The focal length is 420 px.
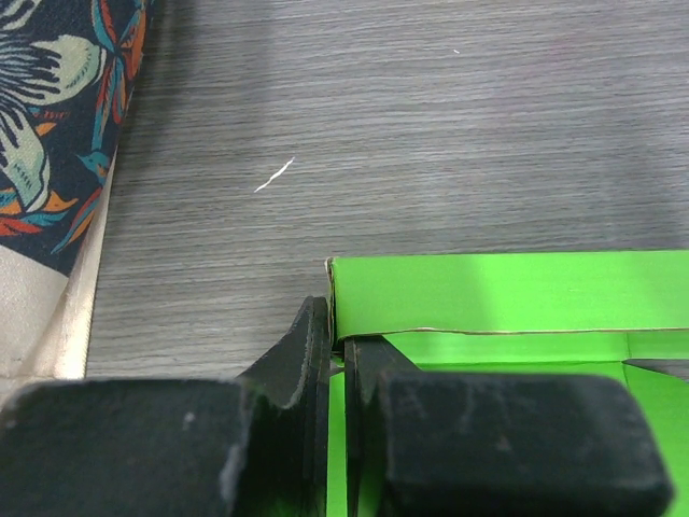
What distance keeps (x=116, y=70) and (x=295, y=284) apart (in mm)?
110

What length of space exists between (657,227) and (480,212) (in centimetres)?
8.0

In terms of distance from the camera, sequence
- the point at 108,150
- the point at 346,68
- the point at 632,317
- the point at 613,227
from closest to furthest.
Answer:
the point at 632,317 < the point at 108,150 < the point at 613,227 < the point at 346,68

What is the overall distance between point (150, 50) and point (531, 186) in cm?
21.1

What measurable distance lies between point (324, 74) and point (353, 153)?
47 mm

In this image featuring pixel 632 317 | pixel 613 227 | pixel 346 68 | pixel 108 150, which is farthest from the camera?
pixel 346 68

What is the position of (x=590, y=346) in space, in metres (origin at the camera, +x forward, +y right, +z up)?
(0.178, 0.104, -0.036)

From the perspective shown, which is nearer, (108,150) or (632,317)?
(632,317)

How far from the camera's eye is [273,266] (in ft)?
0.652

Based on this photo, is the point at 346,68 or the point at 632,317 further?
the point at 346,68

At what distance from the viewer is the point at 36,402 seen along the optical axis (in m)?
0.033

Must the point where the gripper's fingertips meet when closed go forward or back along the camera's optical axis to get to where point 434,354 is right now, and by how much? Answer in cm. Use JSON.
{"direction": "forward", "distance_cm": 2.8}

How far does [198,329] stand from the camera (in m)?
0.195

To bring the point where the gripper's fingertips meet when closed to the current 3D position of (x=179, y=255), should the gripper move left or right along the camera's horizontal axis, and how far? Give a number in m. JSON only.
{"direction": "left", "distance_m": 0.077}

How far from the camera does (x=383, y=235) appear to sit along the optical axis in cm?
19.9

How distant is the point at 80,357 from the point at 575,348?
220mm

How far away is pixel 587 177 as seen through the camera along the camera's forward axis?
0.651 feet

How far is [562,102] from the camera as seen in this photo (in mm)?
207

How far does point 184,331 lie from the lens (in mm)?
195

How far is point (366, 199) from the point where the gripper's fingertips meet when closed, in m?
0.073

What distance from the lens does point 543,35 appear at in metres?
0.215

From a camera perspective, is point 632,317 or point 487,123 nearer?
point 632,317

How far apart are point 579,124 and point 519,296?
0.142 m

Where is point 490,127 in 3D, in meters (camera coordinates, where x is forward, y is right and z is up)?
(0.206, 0.071, 0.065)

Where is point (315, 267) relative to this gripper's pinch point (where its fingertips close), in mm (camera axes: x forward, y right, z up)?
(48, -10, 15)

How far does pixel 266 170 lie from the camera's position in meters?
0.209

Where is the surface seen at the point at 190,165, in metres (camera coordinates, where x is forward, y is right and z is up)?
(0.212, -0.078, 0.048)
